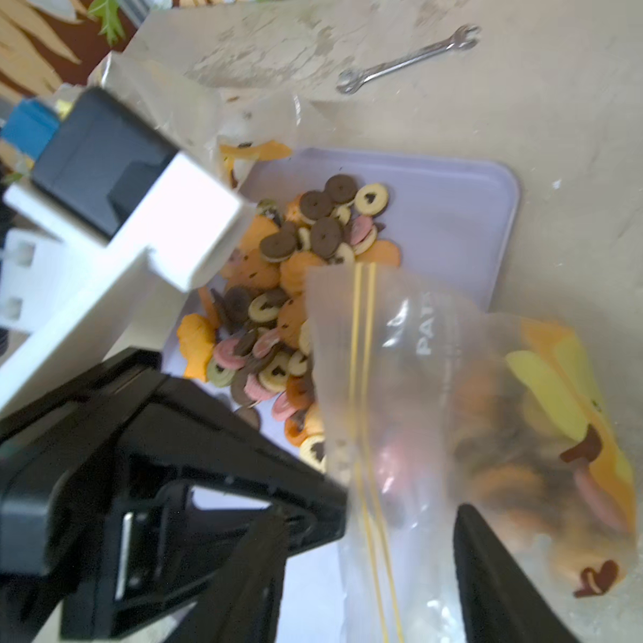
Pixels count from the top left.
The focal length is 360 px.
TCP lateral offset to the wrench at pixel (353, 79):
0.7 inches to the left
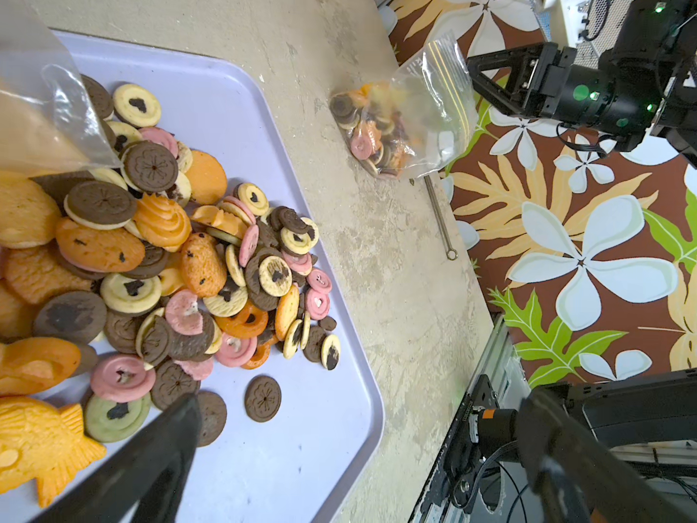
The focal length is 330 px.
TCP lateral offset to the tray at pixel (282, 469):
2.4 inches to the left
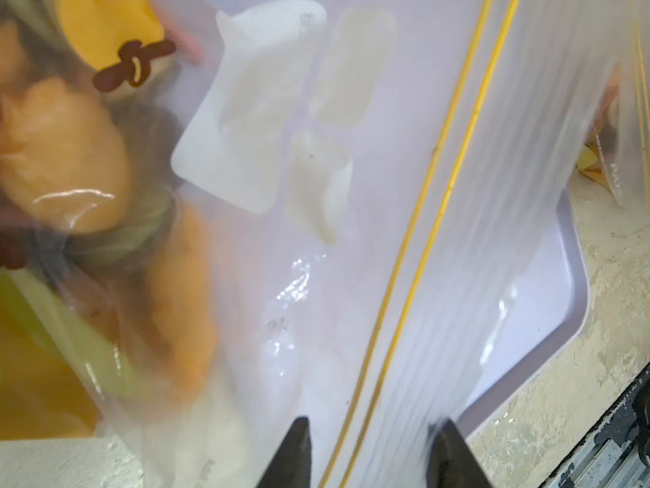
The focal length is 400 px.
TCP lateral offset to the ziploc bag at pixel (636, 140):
7.3 inches to the right
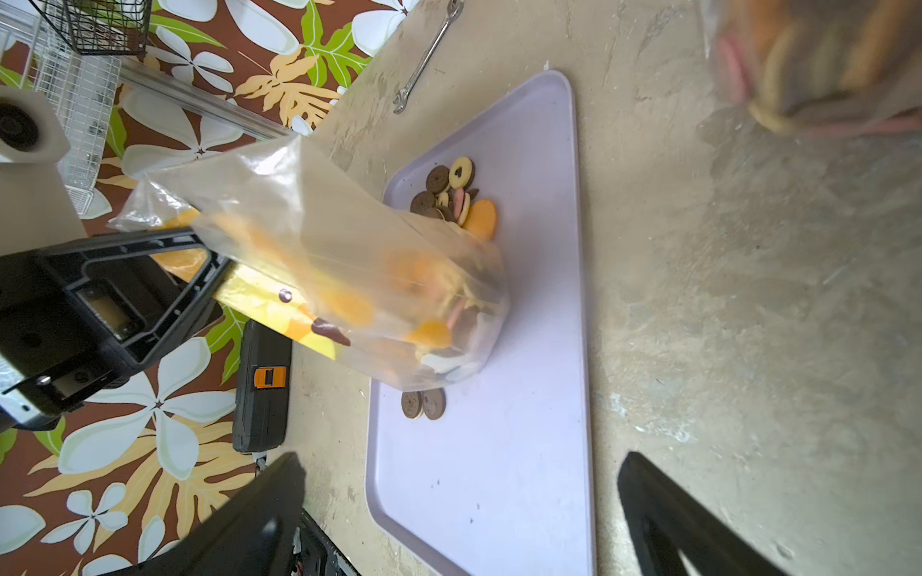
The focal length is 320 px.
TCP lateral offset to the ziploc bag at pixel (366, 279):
1.9 inches to the left
